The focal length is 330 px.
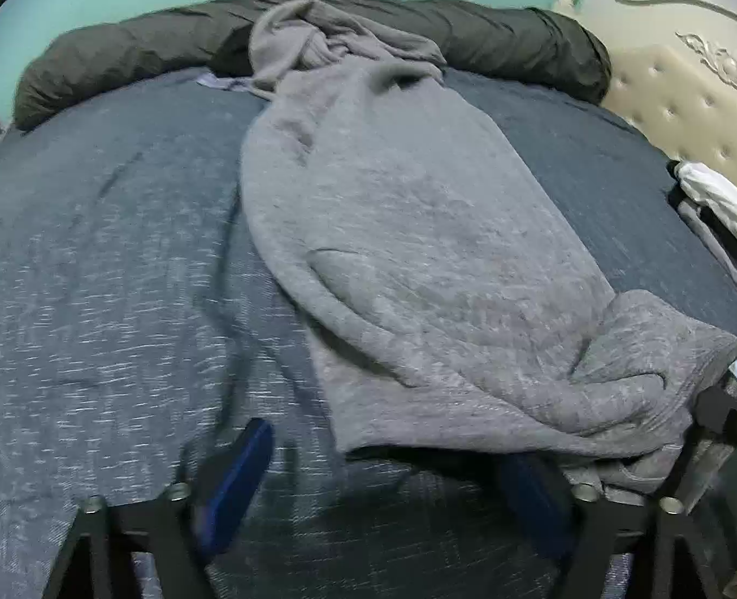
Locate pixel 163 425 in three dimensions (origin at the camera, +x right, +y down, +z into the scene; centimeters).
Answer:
(-9.4, 5.4, 12.5)

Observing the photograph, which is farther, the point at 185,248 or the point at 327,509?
the point at 185,248

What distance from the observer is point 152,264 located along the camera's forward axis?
0.183 meters

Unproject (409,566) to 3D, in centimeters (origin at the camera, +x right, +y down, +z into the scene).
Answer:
(1.6, 10.6, 10.3)

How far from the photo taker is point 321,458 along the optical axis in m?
0.129

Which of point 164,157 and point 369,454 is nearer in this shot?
point 369,454

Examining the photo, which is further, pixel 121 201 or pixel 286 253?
pixel 121 201

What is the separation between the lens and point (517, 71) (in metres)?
0.681

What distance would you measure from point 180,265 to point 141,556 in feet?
0.537

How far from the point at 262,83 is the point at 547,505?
547 millimetres

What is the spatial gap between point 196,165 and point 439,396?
28.9cm

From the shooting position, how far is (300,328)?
164mm

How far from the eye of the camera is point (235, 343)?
15.5 centimetres

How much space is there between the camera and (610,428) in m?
0.090

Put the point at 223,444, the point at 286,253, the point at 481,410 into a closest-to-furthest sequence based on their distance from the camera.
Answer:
1. the point at 481,410
2. the point at 223,444
3. the point at 286,253

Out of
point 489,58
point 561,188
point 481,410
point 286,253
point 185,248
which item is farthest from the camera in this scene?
point 489,58

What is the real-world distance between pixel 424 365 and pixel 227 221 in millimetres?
170

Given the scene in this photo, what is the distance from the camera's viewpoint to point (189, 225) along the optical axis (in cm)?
20.9

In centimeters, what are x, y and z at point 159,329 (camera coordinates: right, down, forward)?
(-11.2, 1.3, 15.5)

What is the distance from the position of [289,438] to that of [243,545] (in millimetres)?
52

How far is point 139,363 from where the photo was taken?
0.462 feet

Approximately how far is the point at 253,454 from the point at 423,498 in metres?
0.078

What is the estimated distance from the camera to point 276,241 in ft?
0.563
